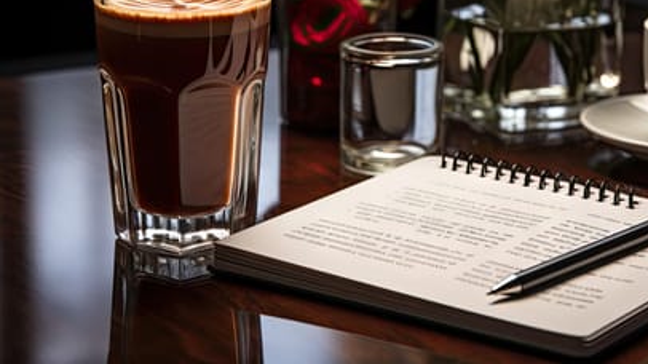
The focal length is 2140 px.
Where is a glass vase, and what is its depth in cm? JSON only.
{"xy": [529, 48], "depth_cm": 120.2}
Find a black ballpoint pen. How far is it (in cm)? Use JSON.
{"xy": [599, 251], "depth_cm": 94.7}
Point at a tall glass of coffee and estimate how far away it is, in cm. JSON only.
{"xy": [182, 98], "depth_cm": 96.2}
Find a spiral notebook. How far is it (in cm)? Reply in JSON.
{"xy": [487, 241], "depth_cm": 97.1}
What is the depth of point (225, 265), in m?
0.97
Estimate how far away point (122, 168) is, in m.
0.98
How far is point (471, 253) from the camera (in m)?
0.96
